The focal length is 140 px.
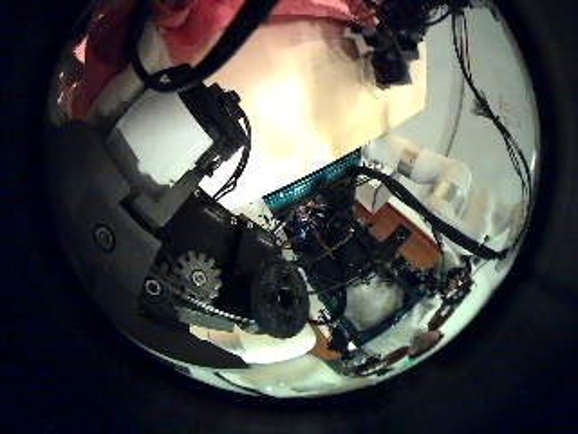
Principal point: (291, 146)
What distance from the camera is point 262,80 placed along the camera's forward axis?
0.176 m

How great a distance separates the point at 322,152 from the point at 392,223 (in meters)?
1.544

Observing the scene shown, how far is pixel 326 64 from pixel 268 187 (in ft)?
0.800

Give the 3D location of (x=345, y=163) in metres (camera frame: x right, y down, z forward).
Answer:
(0.165, 0.051, 0.393)

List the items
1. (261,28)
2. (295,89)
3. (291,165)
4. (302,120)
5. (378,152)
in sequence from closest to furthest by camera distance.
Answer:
(261,28) < (295,89) < (302,120) < (291,165) < (378,152)

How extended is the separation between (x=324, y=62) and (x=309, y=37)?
47 millimetres

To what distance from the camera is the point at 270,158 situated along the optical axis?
232 millimetres

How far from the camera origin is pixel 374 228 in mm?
1185

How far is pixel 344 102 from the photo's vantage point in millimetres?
248

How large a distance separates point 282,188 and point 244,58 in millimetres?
287

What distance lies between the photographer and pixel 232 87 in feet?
0.536

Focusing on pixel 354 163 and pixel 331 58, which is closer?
pixel 331 58

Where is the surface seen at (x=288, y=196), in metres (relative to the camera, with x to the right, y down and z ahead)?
(-0.008, 0.132, 0.352)

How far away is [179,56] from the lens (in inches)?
4.45

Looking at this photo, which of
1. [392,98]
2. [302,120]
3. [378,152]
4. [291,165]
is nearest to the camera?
[302,120]

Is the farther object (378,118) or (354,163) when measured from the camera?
(354,163)

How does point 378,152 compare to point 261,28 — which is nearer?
point 261,28

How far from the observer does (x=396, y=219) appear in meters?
1.110

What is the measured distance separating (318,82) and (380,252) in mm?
317

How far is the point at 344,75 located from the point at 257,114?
17.2 cm

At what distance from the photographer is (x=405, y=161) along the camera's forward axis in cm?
28.7

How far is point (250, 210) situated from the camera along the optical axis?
278 millimetres

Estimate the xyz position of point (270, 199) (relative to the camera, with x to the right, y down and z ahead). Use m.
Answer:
(-0.053, 0.133, 0.327)
